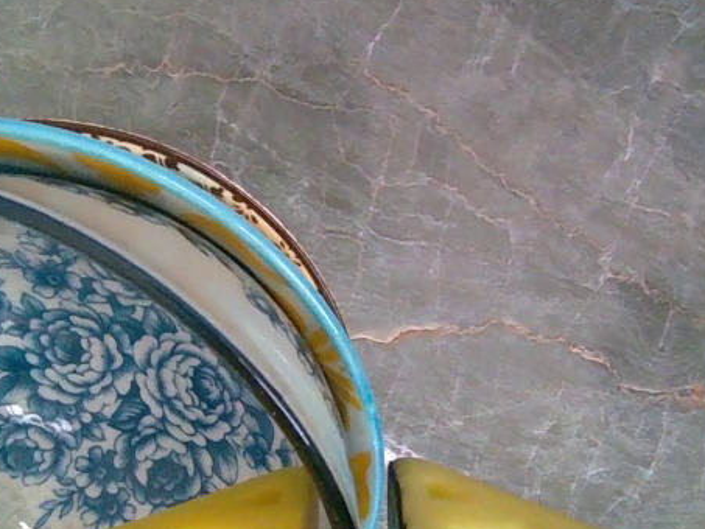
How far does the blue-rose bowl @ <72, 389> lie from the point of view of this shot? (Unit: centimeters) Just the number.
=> 14
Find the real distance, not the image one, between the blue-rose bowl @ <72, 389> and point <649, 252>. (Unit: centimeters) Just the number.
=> 16
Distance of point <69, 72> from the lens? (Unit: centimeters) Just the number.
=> 16
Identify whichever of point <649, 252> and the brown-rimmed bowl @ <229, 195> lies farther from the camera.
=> point <649, 252>
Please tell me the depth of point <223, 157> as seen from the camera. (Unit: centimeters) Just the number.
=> 17
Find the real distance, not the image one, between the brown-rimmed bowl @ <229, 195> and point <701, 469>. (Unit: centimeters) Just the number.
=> 20
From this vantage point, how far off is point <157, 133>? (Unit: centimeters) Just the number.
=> 16
